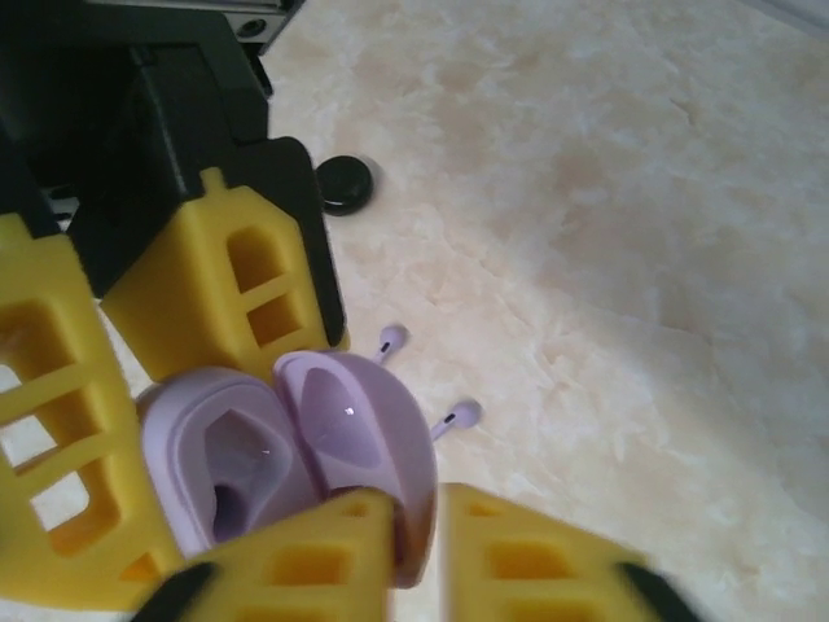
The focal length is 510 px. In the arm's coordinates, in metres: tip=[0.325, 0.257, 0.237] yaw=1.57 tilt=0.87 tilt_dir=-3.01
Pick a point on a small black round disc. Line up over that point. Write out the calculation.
Small black round disc: at (345, 182)
Spot straight below the gripper: (418, 509)
Gap right in the picture ~ -0.081 m
Gap up in the picture ~ 0.237 m
Picture right, in the arm's axes = (cos(yaw), sin(yaw)) = (cos(1.57), sin(1.57)) = (0.001, 1.000)
Picture up, in the arm's axes = (-sin(yaw), cos(yaw)) = (-1.000, 0.001)
Move = gap right * picture right + gap up * picture up = -0.081 * (0.001, 1.000) + 0.237 * (-1.000, 0.001) = (-0.237, -0.081) m
New position = tip + move = (0.325, 0.257) + (-0.237, -0.081) = (0.088, 0.176) m
Length of the move = sqrt((-0.237)**2 + (-0.081)**2) = 0.250 m
Lined up already (within 0.02 m)? 0.250 >= 0.02, so no
